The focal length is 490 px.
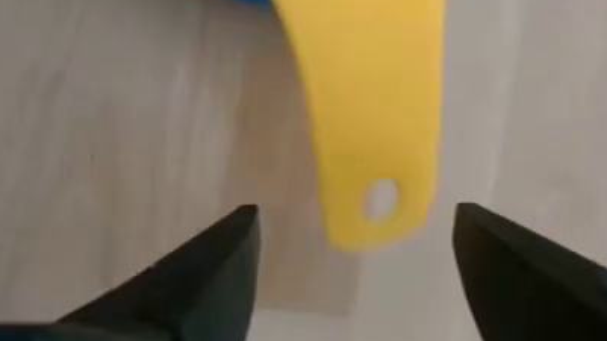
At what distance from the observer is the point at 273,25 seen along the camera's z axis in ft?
0.47

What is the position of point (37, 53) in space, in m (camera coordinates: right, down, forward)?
(-0.068, -0.030, 0.123)

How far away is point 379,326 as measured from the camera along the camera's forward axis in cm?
15.4

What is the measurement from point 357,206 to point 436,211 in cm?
6.2

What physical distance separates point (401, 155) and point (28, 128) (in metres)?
0.09

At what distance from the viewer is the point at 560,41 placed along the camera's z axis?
0.594ft

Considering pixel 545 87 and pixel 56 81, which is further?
pixel 545 87

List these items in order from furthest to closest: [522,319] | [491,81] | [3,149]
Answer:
[491,81] > [3,149] > [522,319]

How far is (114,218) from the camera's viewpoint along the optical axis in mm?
129

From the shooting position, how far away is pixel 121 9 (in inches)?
5.10

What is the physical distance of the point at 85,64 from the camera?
127mm

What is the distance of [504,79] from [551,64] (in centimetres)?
2.4

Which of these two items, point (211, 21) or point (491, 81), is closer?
point (211, 21)

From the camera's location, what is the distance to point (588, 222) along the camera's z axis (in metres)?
0.18

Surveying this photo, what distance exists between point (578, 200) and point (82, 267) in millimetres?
170

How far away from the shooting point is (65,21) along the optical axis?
0.12 metres

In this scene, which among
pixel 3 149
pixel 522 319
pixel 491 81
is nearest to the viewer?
pixel 522 319

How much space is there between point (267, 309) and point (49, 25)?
9.7cm

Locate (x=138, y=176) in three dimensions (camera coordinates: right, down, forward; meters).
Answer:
(-0.044, 0.002, 0.131)

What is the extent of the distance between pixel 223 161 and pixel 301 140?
24 mm

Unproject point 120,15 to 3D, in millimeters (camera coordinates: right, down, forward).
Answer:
(-49, -42, 129)

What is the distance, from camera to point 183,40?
135 millimetres

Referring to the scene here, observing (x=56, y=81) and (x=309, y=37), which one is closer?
(x=309, y=37)
